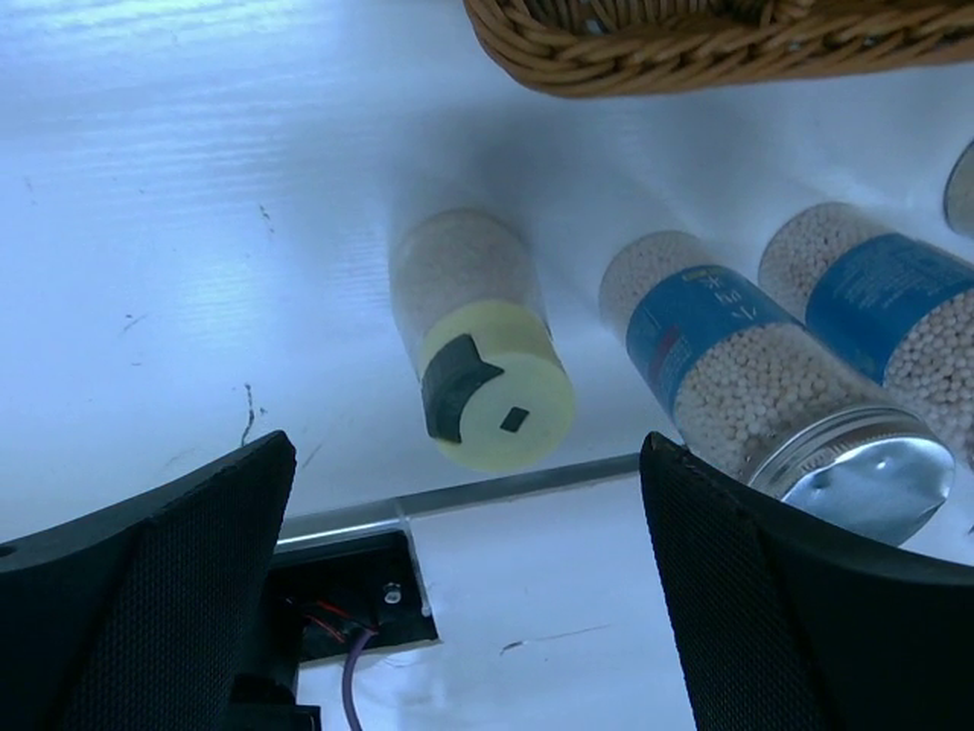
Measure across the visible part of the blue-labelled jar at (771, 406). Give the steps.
Physical size ≈ 15.6 cm
Opposite edges: (606, 271), (918, 527)
Size in pixels = √((918 − 606)² + (527 − 271)²) = 404 px
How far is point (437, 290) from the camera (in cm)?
21.0
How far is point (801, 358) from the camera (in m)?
0.186
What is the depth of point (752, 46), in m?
0.184
